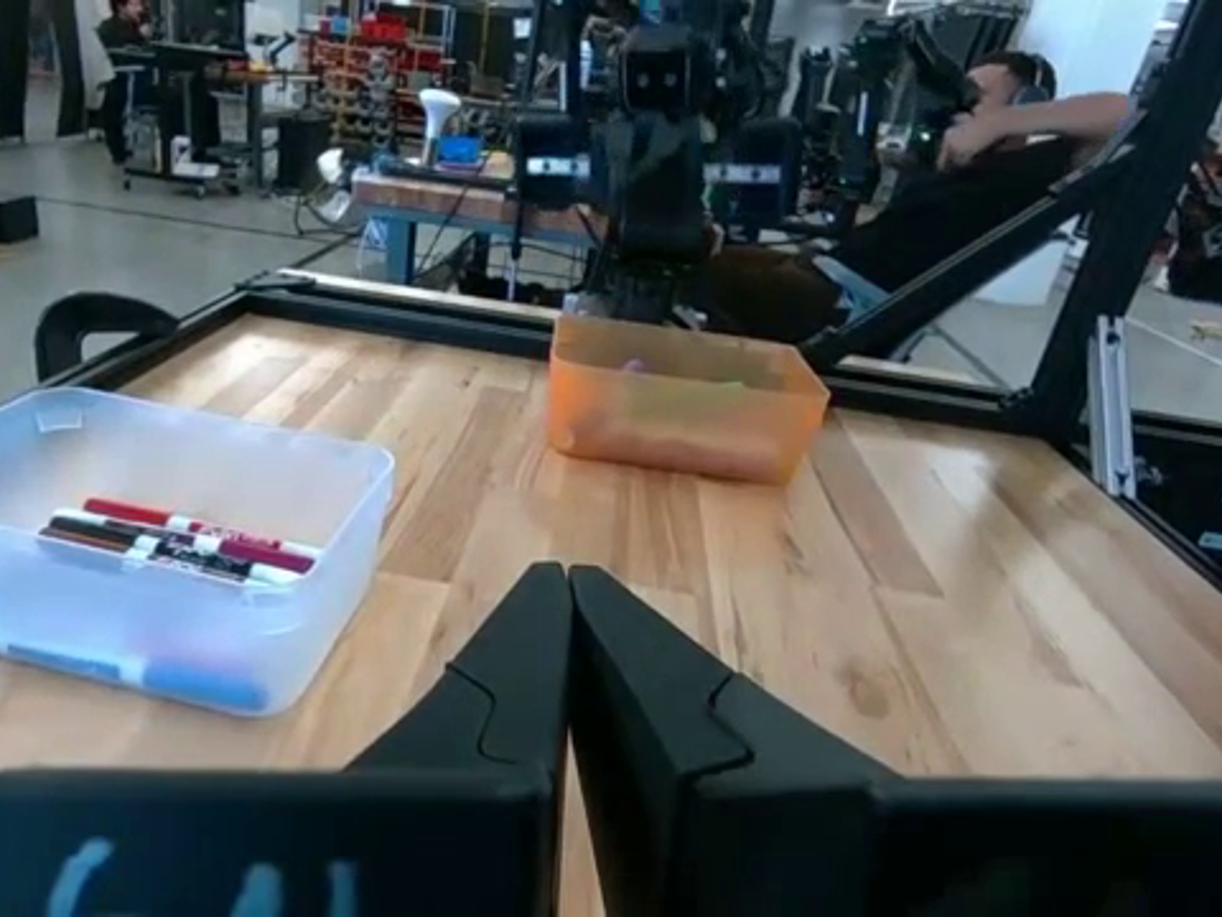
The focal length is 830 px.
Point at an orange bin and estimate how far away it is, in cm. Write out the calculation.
Pixel: (675, 398)
Opposite edges: (549, 382), (822, 420)
Span in pixels = sqrt((822 - 549)^2 + (420 - 382)^2) = 276 px
Actual span: about 18.0 cm
Distance from the camera = focal length * actual span / span in pixels = 830 * 18.0 / 276 = 54.1 cm
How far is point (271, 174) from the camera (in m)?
5.037
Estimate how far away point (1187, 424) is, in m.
0.736
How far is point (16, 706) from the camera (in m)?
0.305
